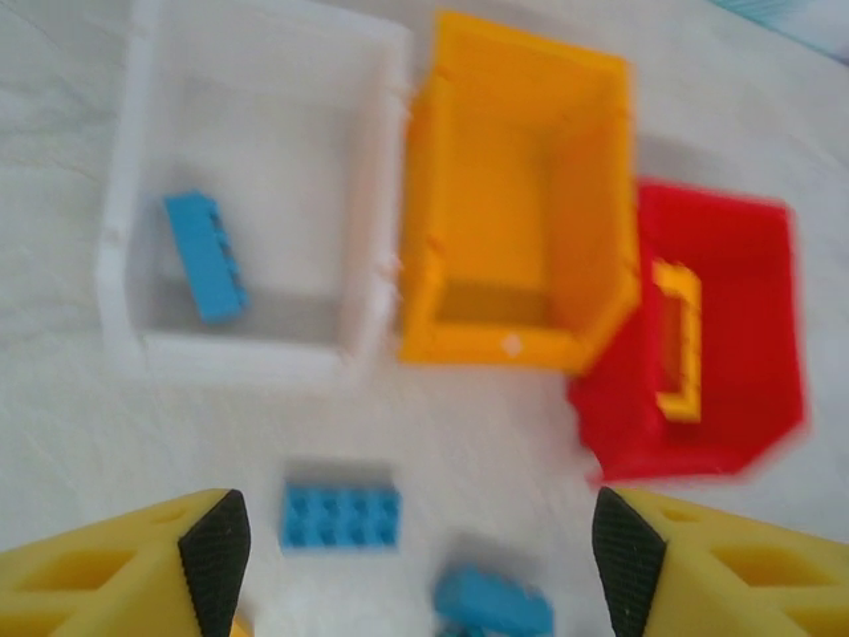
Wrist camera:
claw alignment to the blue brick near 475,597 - 32 millimetres to the right / 188 millimetres down
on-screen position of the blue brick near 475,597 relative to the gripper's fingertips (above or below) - below
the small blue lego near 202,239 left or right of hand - left
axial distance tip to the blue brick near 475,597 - 120 millimetres
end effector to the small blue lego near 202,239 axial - 182 millimetres
